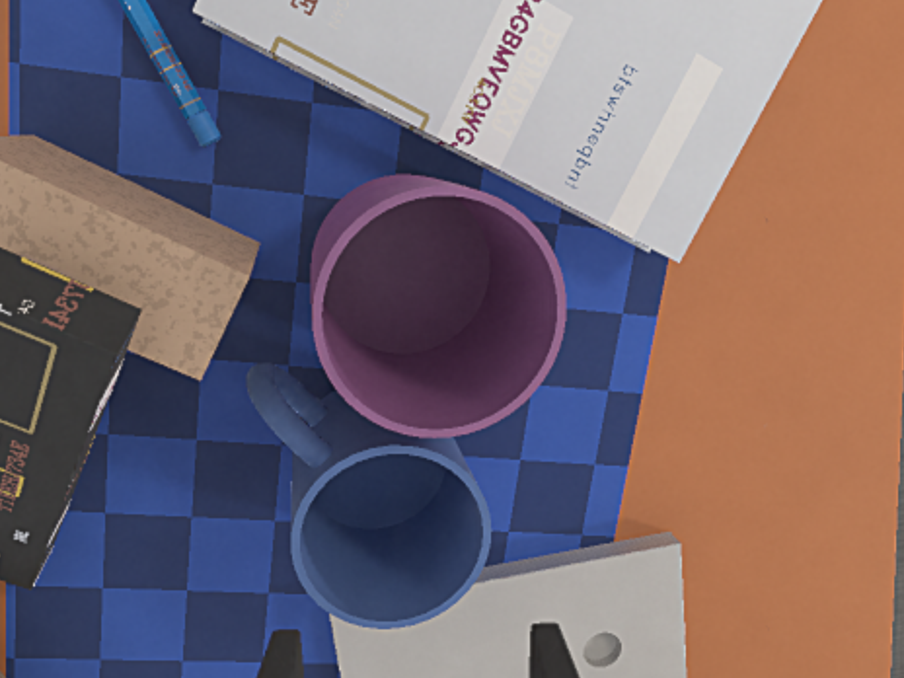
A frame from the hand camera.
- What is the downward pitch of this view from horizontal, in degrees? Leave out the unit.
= 72
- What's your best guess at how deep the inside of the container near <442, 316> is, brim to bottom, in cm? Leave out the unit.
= 9
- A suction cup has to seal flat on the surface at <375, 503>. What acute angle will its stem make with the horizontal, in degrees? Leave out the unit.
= 90
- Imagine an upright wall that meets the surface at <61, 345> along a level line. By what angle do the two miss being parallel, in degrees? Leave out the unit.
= 57
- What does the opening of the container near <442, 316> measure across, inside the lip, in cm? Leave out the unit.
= 7
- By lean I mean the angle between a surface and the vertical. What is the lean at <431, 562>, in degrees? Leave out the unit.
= 0
